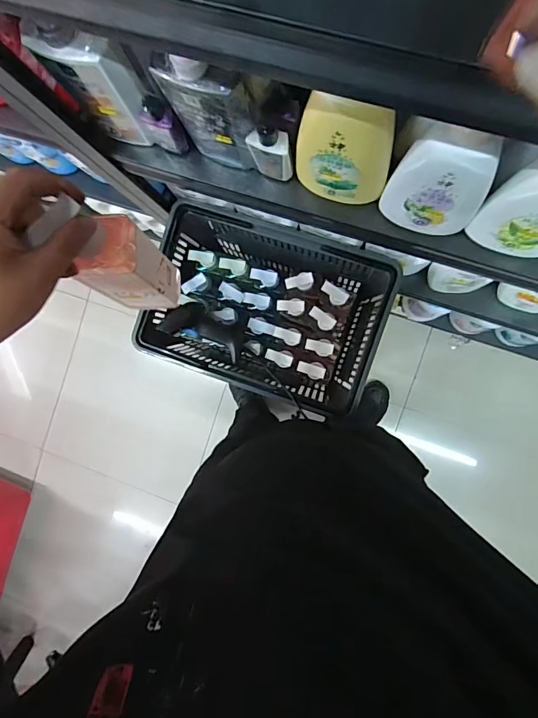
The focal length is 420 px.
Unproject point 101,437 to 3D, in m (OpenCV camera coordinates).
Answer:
(-0.692, 0.322, 1.707)

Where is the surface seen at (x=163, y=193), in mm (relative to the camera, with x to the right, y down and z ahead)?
(-237, -371, 923)

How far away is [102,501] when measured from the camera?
1721mm

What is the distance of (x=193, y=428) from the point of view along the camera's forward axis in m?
1.763

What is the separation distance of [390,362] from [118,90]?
1.174 m

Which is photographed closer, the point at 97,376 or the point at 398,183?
the point at 398,183

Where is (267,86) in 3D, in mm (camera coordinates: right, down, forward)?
(-2, -308, 468)

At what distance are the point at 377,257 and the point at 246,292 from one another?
27.0 cm

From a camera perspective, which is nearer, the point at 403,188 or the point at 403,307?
the point at 403,188

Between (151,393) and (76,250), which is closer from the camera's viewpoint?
(76,250)

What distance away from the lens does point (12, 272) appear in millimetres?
286

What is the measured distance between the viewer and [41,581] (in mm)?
1614

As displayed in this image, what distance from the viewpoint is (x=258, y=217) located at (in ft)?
2.704

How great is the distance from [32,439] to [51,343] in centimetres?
38.6

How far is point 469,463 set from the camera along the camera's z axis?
1.429m

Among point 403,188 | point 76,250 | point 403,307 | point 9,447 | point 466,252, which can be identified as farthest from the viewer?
point 9,447

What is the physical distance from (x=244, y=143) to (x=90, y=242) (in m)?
0.276

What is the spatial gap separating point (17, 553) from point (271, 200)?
169.8 cm

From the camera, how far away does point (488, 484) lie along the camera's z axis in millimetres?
1426

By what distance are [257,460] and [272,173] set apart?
39.1 centimetres

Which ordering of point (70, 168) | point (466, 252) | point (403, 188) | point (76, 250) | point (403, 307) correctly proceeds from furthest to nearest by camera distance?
1. point (403, 307)
2. point (70, 168)
3. point (466, 252)
4. point (403, 188)
5. point (76, 250)

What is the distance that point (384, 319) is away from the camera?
78.1 centimetres

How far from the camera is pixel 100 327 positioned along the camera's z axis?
159.5 cm
